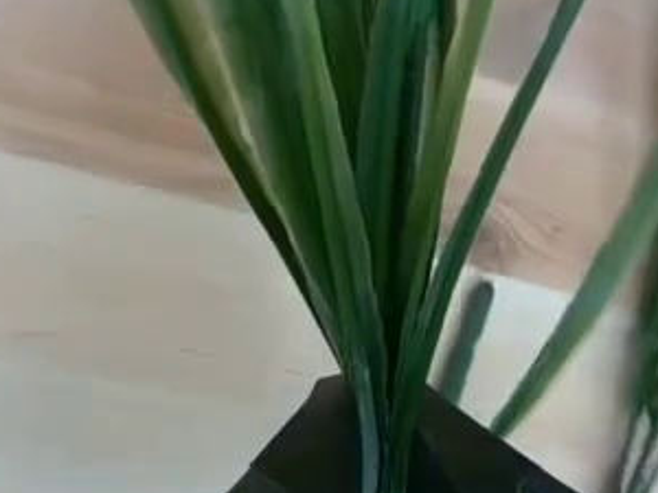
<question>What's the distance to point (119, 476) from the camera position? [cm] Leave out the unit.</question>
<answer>16.9</answer>
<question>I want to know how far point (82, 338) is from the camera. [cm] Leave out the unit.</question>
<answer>15.8</answer>
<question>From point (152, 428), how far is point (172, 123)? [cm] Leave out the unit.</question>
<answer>7.2</answer>
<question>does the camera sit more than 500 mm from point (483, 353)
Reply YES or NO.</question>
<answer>NO</answer>
